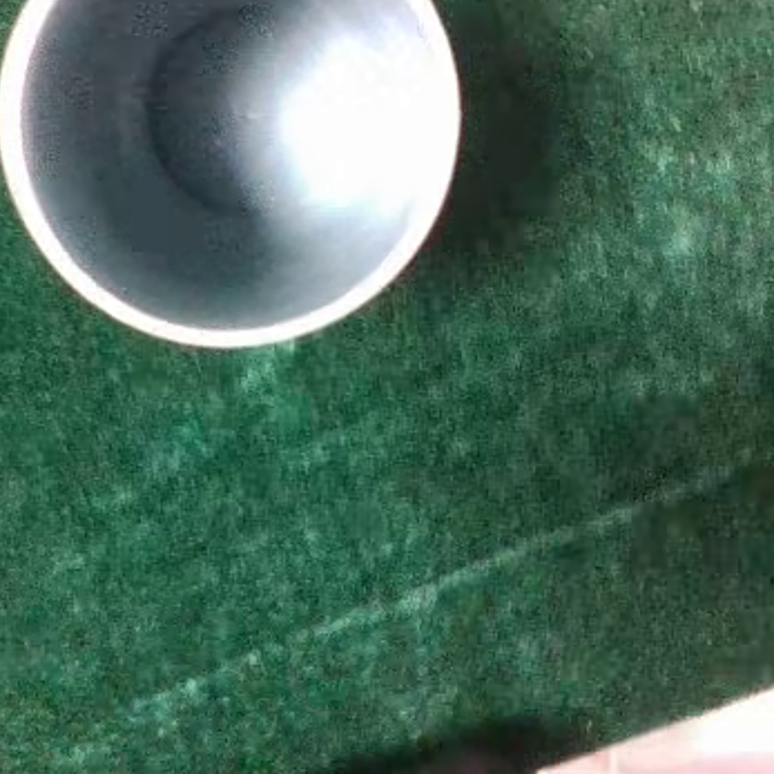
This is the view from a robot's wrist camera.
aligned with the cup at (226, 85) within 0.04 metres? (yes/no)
Yes

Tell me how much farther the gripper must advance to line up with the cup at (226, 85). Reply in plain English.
The fingertips would draw even with the cup at (226, 85) after a forward move of 212 millimetres.

